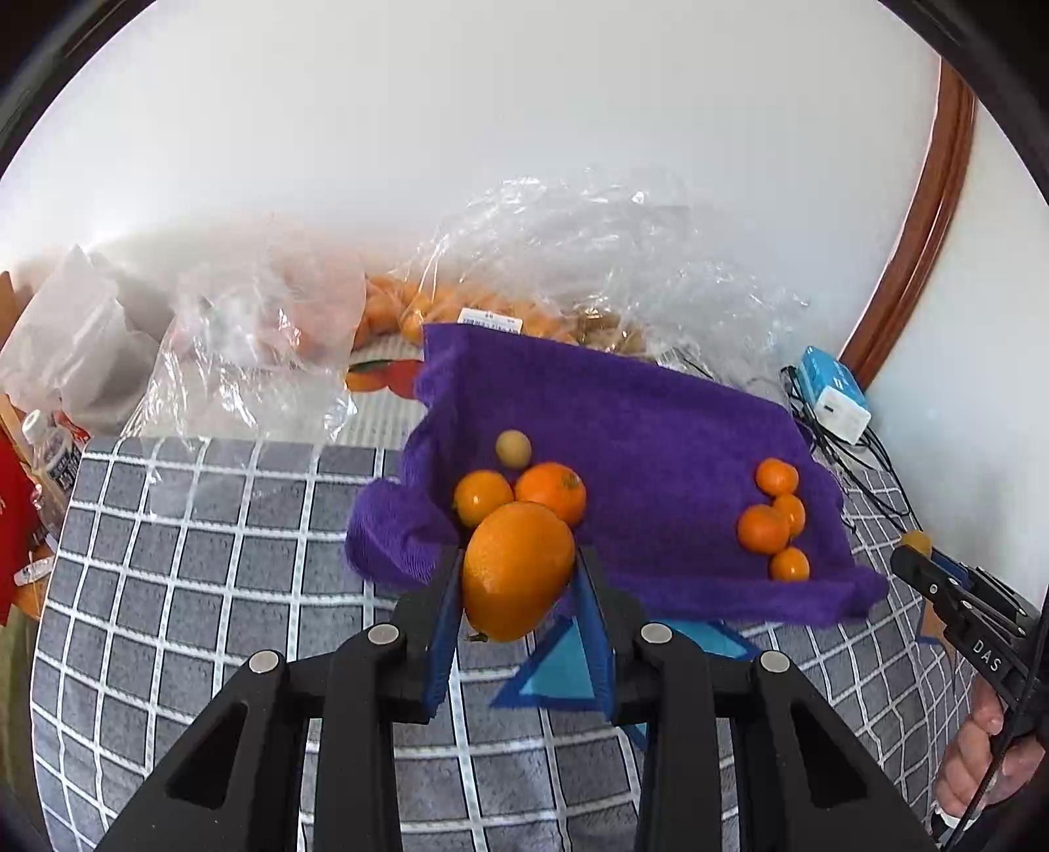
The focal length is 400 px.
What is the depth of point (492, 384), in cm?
30.8
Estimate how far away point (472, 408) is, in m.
0.29
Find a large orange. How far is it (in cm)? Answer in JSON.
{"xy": [482, 492], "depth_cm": 21.7}
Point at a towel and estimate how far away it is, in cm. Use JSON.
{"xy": [668, 451], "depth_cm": 31.2}
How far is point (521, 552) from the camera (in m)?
0.10
